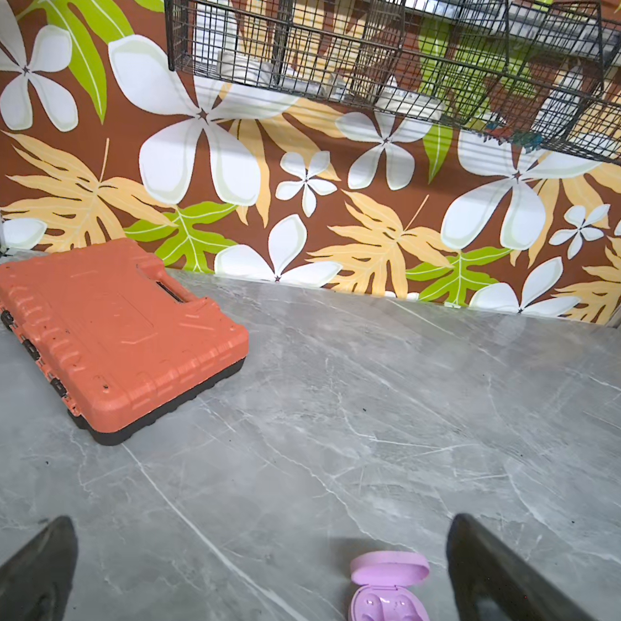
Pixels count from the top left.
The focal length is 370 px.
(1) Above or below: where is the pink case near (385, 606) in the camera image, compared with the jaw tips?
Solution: below
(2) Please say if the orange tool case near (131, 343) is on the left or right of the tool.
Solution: left
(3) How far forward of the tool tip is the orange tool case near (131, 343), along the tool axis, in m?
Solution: about 0.28 metres
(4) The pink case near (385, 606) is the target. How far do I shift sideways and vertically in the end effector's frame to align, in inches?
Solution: 4 inches to the right and 8 inches down
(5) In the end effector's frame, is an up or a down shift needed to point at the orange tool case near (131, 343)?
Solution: down
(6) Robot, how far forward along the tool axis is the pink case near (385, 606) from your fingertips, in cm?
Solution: about 9 centimetres
